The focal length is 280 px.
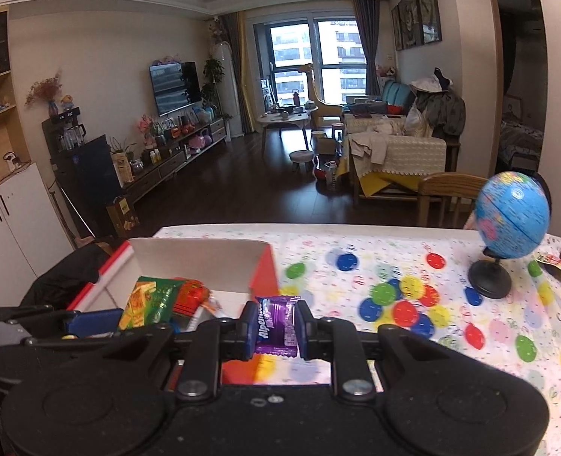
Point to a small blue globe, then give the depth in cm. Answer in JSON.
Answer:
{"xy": [511, 221], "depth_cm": 29.0}

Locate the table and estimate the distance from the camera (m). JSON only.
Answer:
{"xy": [433, 287], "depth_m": 0.417}

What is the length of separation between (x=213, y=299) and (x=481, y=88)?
2101 millimetres

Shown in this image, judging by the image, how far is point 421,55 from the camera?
219.9 cm

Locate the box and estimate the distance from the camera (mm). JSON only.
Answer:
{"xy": [196, 262], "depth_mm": 451}

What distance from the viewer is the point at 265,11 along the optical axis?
11.915 feet

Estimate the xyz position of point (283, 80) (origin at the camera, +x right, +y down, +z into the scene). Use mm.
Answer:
(55, -2579, 4407)

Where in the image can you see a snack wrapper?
(557, 264)

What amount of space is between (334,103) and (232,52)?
76.86 inches

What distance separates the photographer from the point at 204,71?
12.607 feet

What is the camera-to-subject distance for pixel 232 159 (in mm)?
3580

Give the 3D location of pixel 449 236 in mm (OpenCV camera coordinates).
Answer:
(363, 13, 525)

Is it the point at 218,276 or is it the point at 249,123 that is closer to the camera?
the point at 218,276

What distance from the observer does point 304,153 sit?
2.904 metres

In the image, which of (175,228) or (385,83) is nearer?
(175,228)

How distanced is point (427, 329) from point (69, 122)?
265.6 cm

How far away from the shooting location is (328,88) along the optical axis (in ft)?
14.194

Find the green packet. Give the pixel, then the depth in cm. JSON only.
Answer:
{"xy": [149, 300], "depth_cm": 20.8}

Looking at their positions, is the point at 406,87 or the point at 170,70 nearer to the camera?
the point at 406,87

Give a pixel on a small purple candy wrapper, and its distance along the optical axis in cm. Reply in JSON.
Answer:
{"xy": [277, 322], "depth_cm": 12.5}

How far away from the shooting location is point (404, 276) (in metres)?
0.448

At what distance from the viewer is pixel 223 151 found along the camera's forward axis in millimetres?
3940

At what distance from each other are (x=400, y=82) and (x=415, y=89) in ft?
7.286
